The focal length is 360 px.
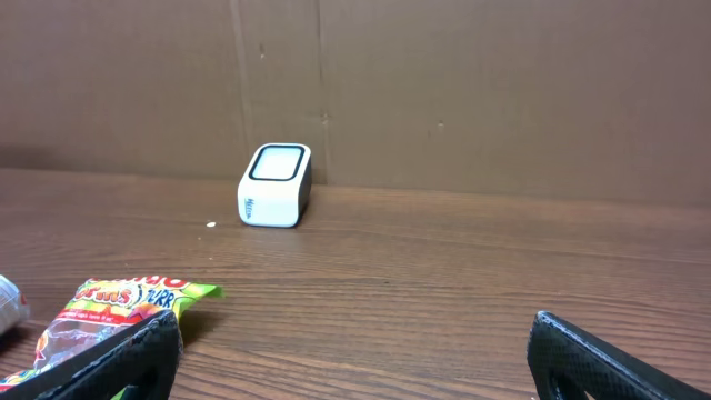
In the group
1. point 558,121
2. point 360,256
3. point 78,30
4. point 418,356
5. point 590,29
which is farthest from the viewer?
point 78,30

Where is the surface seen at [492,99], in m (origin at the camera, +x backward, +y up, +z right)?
(-0.556, 0.153, 0.217)

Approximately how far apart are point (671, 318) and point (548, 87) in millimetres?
339

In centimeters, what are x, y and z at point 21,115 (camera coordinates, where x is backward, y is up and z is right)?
(-73.4, 17.2, -67.9)

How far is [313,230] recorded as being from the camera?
0.513 metres

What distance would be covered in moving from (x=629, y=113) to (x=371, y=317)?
492 mm

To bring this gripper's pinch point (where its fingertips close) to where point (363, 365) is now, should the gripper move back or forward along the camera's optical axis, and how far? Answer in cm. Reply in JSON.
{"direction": "forward", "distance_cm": 21.1}

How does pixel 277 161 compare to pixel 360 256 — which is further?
pixel 277 161

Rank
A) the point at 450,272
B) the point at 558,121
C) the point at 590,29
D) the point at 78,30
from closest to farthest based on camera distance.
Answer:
the point at 450,272 → the point at 590,29 → the point at 558,121 → the point at 78,30

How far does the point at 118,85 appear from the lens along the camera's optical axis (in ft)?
2.184

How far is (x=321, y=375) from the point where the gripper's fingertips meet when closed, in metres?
0.232

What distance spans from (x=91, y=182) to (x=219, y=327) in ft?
1.763

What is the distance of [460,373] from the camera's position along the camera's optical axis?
0.296 metres

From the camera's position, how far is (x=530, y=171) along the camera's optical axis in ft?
1.938

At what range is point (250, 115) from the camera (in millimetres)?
641

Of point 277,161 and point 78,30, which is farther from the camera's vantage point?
point 78,30

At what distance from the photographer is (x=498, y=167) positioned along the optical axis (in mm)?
597

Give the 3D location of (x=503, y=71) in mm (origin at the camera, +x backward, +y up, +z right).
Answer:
(-537, 190, 227)

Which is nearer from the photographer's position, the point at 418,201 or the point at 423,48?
the point at 423,48

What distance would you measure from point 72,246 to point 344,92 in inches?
17.76

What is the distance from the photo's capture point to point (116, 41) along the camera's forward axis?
2.072 feet

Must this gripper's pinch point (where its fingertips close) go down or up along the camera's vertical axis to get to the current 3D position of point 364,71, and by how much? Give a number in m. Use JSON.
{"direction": "up", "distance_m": 0.237}

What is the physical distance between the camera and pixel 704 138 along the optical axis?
523 millimetres

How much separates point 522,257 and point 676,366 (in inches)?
6.74

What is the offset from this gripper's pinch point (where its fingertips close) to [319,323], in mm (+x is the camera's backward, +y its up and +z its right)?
(-254, -87, -32)

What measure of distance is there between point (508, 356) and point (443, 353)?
0.181ft

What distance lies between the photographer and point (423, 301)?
0.374 m
